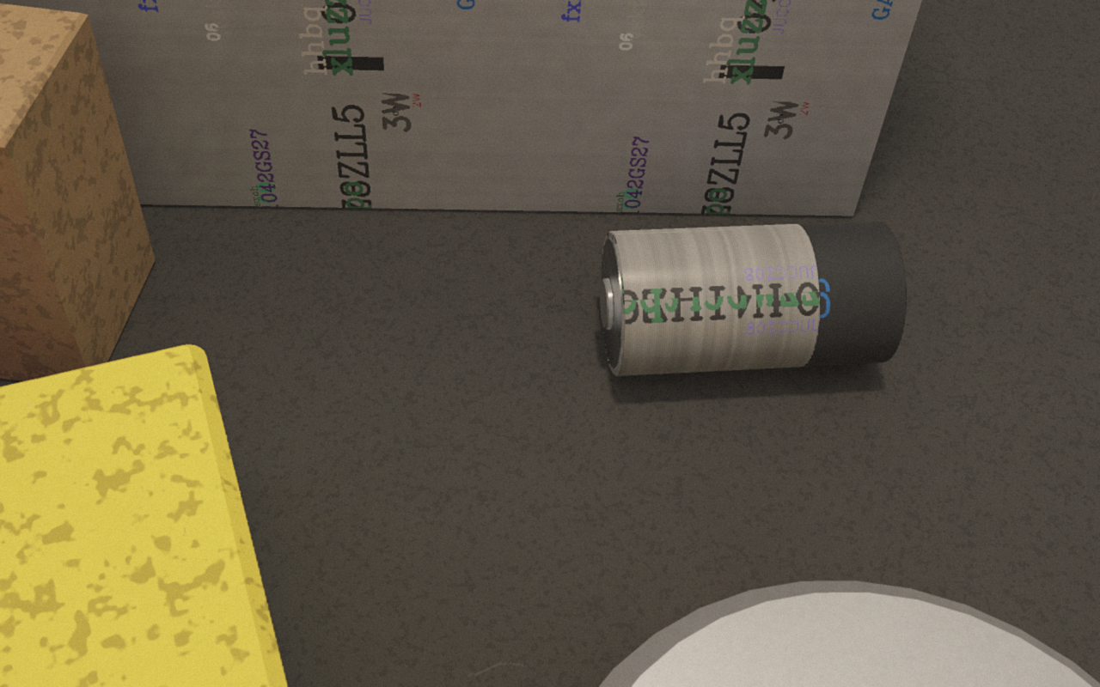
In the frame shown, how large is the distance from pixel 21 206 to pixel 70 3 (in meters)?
0.048

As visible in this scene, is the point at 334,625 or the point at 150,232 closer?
the point at 334,625

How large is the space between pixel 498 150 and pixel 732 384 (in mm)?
64

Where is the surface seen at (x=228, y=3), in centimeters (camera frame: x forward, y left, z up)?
(21.8, 5.6, 5.9)

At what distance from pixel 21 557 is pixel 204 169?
10.7 centimetres

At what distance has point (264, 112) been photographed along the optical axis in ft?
0.775

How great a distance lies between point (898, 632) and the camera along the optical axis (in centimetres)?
16.1

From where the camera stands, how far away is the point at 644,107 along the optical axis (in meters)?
0.238

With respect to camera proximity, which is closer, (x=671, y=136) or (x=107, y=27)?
(x=107, y=27)

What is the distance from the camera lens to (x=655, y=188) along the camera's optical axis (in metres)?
0.254

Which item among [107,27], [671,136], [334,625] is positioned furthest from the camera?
[671,136]

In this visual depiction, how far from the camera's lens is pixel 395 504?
0.692ft

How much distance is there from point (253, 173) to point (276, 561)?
0.083 m

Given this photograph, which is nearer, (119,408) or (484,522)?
(119,408)

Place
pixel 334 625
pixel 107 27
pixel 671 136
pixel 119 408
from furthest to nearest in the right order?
pixel 671 136 → pixel 107 27 → pixel 334 625 → pixel 119 408

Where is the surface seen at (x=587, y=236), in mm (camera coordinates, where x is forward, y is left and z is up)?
(254, -8, 22)

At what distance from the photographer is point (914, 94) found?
290mm

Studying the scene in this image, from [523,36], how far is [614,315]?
0.173 ft

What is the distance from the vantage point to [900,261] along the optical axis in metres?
0.218

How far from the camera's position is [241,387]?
225 millimetres

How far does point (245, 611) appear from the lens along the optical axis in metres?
0.156

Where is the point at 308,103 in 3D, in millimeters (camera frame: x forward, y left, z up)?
(235, 45, 45)

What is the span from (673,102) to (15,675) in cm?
15.0
